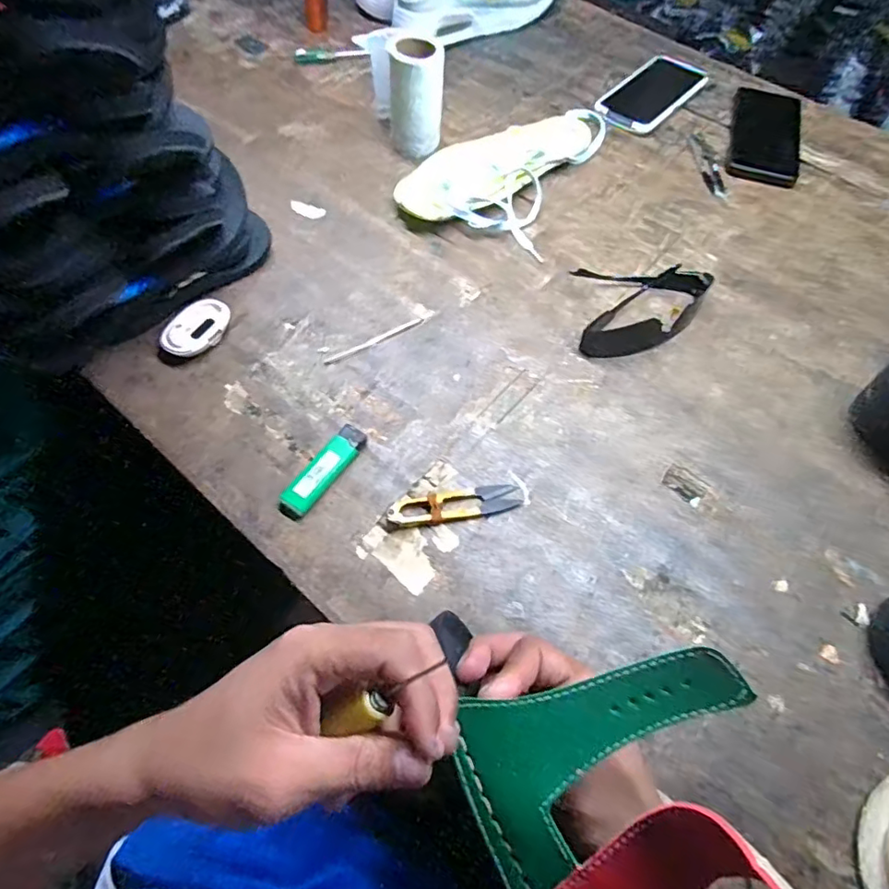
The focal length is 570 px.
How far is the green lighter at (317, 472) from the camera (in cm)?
44.0
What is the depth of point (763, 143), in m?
0.66
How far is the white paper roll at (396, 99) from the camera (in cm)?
61.8
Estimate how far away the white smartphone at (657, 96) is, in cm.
70.3
